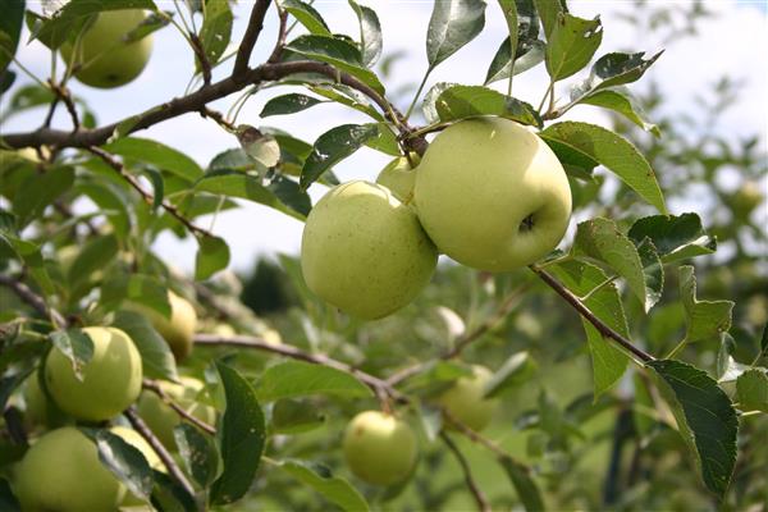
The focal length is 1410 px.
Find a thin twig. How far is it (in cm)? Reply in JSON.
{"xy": [592, 316], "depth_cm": 66.9}
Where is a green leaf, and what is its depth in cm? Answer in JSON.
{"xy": [238, 438], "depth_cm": 77.7}
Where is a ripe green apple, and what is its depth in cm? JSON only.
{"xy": [492, 195], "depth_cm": 63.3}
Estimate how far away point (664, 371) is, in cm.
64.8
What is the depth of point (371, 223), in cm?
66.4
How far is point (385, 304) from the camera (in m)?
0.68
